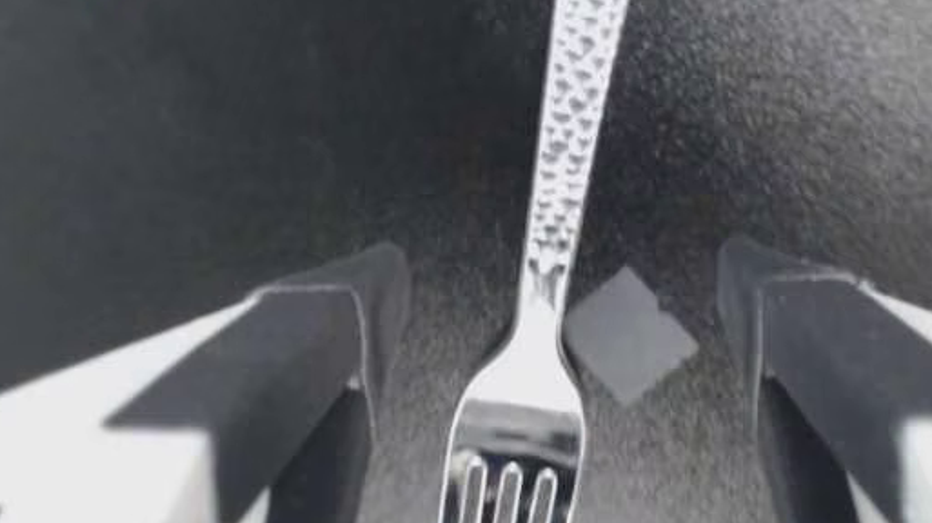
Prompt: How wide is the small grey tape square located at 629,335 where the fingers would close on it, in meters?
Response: 0.021

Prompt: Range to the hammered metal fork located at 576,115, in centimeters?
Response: 20.1

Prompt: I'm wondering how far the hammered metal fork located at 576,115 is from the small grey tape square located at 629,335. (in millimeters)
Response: 42

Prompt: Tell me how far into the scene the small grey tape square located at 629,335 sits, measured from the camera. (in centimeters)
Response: 21.3

